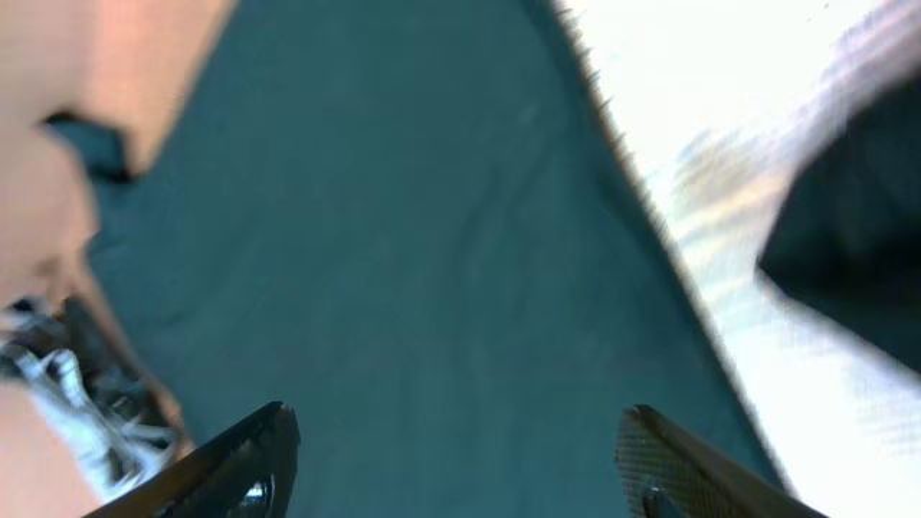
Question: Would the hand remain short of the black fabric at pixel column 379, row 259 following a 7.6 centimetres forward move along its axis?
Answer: yes

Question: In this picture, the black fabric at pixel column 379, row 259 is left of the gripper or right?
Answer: left

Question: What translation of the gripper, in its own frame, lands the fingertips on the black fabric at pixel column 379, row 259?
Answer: 4.6 centimetres left, then 4.3 centimetres down, then 17.4 centimetres forward

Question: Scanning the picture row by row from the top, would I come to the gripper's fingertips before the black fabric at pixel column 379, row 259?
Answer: no

